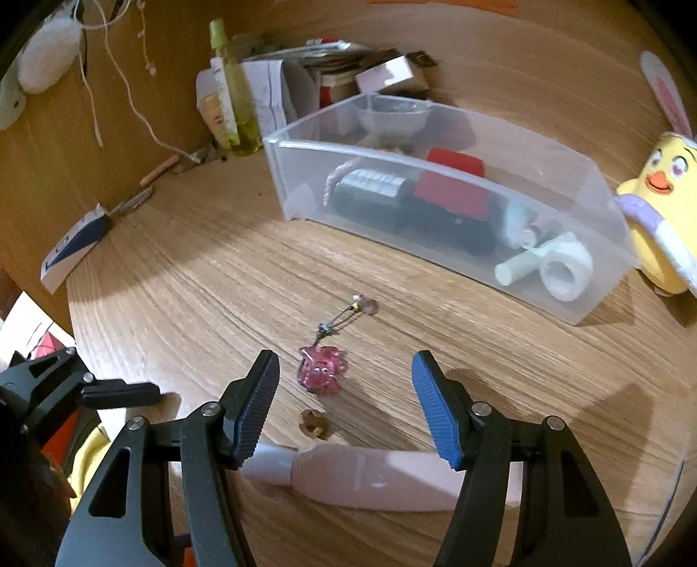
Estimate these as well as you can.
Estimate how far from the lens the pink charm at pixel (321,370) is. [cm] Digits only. 14.2
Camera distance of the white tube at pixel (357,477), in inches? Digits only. 3.9
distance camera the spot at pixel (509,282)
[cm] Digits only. 15.5
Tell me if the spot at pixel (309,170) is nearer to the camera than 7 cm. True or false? False
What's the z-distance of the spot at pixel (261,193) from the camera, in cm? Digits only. 26.6
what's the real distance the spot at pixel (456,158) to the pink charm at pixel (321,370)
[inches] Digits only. 8.9
